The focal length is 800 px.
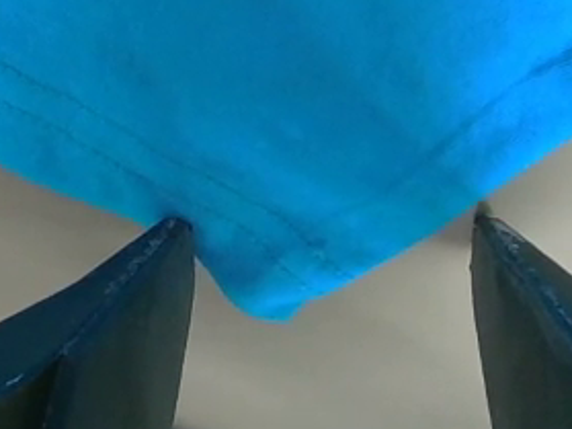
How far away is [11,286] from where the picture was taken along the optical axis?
17.2 cm

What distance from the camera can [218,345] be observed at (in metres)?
0.183

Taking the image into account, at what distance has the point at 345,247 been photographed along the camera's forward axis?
146 mm

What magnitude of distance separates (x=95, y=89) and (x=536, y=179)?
75 mm

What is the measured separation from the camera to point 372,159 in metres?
0.131

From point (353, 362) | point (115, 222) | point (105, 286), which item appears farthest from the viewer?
point (353, 362)

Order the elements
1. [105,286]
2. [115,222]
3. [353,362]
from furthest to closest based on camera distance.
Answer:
[353,362]
[115,222]
[105,286]

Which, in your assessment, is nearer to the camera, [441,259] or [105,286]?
[105,286]

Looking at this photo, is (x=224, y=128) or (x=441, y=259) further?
(x=441, y=259)

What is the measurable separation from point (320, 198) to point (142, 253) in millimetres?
32

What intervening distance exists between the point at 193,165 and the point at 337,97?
0.028 m

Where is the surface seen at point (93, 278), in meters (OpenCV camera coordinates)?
(-0.027, 0.009, 0.114)

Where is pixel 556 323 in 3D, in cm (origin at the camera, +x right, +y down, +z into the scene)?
(3.2, 1.3, 9.4)

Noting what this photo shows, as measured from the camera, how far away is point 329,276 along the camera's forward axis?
15.0cm

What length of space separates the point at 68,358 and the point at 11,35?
5.6 centimetres

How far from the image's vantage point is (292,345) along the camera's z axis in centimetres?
18.1

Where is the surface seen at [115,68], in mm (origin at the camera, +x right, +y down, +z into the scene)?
(-26, -22, 122)

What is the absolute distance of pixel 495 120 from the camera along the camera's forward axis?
0.404ft

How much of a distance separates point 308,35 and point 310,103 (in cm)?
1.3

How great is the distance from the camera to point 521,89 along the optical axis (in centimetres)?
11.9

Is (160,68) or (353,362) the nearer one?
(160,68)

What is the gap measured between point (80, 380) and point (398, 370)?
0.111m

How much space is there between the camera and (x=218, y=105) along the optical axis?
0.125m
